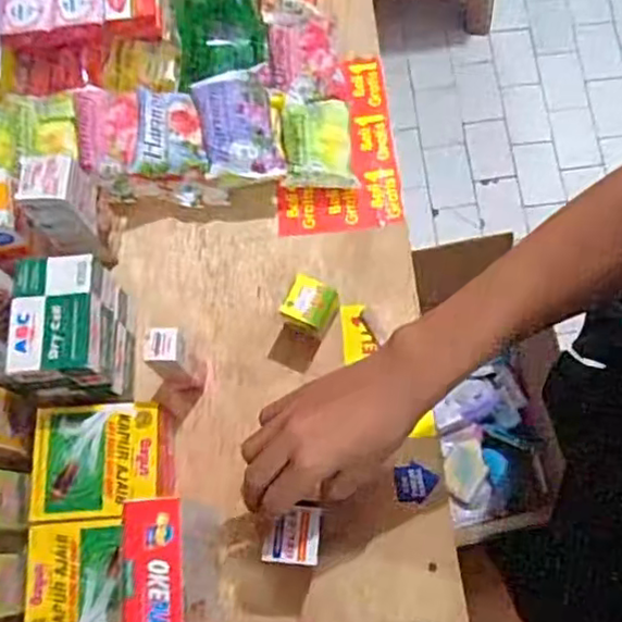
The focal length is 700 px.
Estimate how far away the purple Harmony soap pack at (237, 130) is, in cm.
62.2
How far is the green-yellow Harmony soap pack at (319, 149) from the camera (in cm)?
63.8
